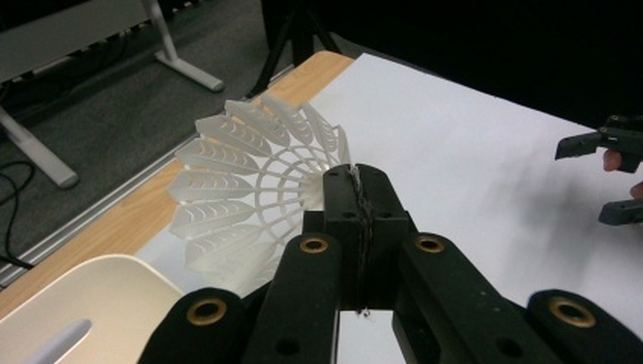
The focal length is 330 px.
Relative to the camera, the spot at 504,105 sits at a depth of 0.53 m.
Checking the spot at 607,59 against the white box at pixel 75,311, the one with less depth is the white box at pixel 75,311.
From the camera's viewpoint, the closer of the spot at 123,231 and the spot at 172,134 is the spot at 123,231.
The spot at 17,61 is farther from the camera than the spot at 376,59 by 0.65 m.
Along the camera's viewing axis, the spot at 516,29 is 1.13 m out.
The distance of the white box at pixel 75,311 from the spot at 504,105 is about 0.60 m.
